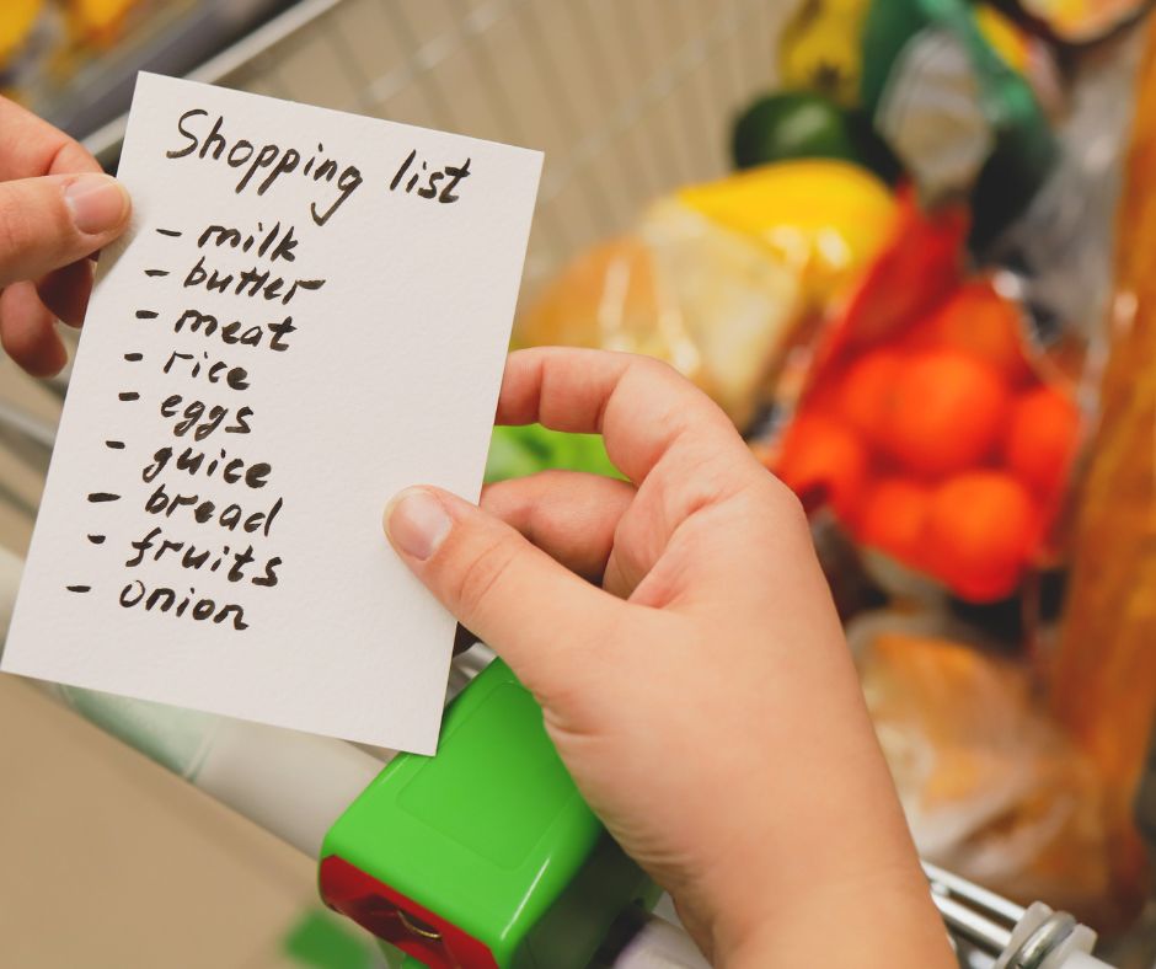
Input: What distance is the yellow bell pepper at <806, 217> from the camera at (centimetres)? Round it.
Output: 78 centimeters
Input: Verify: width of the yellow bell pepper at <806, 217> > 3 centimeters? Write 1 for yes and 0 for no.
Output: 1
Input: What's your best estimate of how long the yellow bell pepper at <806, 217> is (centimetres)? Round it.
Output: 10 centimeters
